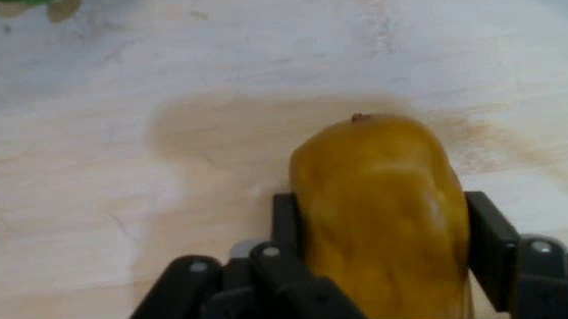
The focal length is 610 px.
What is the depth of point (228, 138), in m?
0.22
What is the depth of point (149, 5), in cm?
22.0
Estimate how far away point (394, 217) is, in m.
0.15
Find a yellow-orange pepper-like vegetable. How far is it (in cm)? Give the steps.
Location: (383, 216)
Edges: (302, 220), (468, 216)
Size in the image = sqrt((468 - 302)^2 + (220 - 216)^2) = 166 px
True size ≈ 4.3 cm
Depth = focal length * true size / size in the image = 610 * 4.3 / 166 = 15.8 cm
